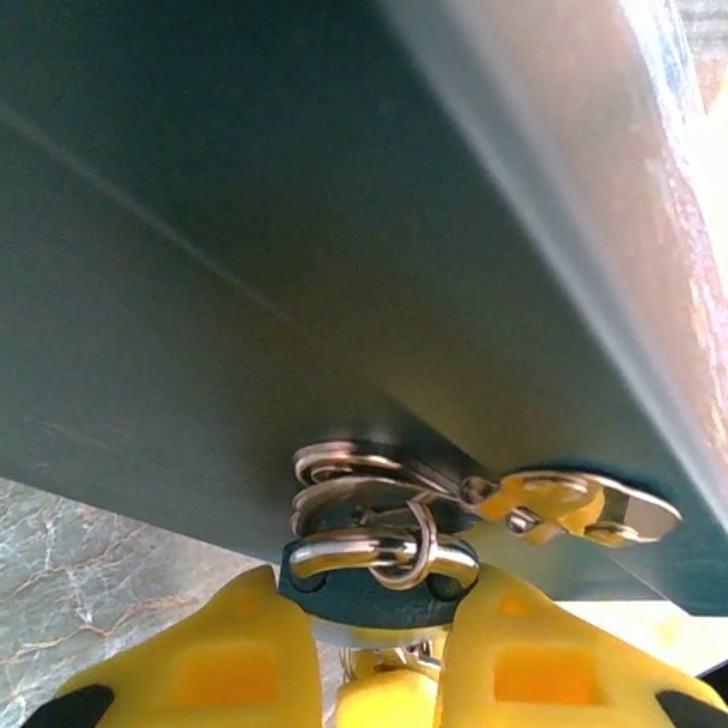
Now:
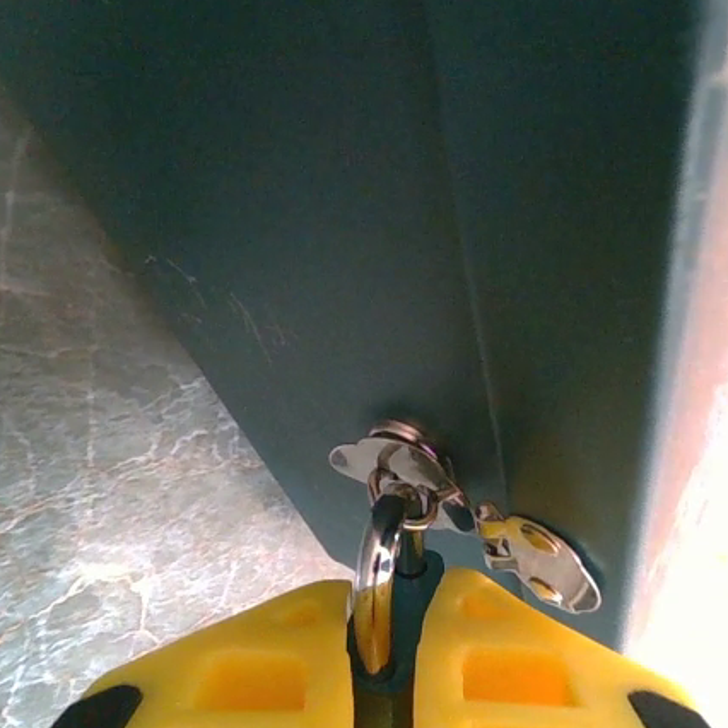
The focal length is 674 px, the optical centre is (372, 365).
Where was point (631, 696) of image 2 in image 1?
on the gripper
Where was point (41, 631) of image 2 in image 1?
out of view
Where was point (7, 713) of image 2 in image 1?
out of view
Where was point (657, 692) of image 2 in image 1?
on the gripper
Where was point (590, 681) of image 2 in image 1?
on the gripper
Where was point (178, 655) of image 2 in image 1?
on the gripper
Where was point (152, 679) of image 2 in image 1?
on the gripper
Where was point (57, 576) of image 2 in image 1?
out of view
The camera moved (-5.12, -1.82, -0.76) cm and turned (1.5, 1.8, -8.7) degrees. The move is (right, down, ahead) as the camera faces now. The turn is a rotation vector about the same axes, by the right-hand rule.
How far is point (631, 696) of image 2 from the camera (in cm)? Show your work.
In image 1: it moves with the camera, so can't triangulate
Estimated depth ≈ 6.2 cm
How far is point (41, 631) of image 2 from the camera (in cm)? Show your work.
In image 1: out of view, so can't triangulate
Estimated depth ≈ 12.0 cm
